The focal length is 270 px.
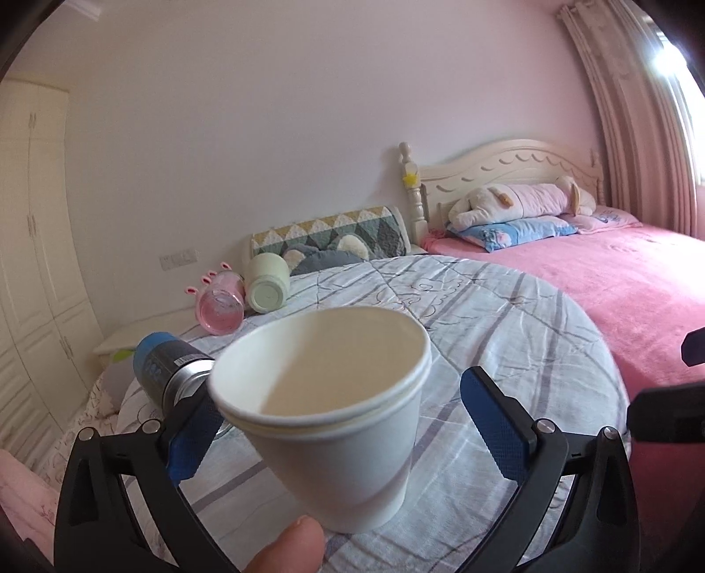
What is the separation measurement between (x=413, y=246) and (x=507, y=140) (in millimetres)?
935

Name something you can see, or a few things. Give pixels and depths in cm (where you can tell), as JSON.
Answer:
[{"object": "pink bed", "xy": [617, 281]}, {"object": "white paper cup", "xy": [335, 410]}, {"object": "pink bottle", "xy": [221, 303], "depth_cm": 34.1}, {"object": "blue-capped metal bottle", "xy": [168, 370], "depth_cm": 14.9}, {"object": "pale green cup", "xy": [267, 289], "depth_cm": 38.0}]

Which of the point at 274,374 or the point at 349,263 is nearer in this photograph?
the point at 274,374

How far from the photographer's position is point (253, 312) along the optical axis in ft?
1.295

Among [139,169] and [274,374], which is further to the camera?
[139,169]

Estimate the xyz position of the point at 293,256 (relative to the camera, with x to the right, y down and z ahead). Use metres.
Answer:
(-0.214, -0.136, 1.081)

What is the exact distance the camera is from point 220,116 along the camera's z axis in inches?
42.97

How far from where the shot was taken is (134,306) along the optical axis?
4.506 feet

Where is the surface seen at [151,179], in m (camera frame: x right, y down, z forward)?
(-1.103, -0.627, 1.151)

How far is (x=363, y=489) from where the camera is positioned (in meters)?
0.071

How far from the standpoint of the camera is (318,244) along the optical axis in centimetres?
115.2

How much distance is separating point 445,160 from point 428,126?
0.683ft

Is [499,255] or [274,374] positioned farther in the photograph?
[499,255]

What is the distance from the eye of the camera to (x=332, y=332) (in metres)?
0.111

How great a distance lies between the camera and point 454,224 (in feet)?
3.787

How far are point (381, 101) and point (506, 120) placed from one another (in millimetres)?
795

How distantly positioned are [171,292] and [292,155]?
104.4cm

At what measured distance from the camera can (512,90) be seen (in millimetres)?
1127
